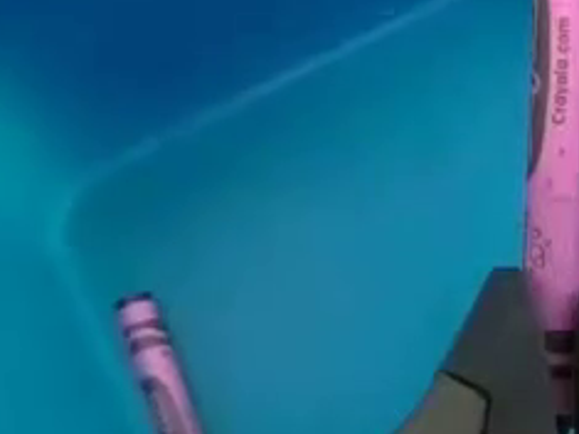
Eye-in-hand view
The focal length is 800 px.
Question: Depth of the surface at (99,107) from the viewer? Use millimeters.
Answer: 195 mm

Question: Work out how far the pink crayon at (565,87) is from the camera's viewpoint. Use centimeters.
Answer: 9.3 cm

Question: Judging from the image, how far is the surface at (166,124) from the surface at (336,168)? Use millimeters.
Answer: 43 mm

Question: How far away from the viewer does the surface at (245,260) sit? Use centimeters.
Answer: 20.2 cm

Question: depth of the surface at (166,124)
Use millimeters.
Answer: 211 mm

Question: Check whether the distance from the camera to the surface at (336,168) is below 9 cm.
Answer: nope

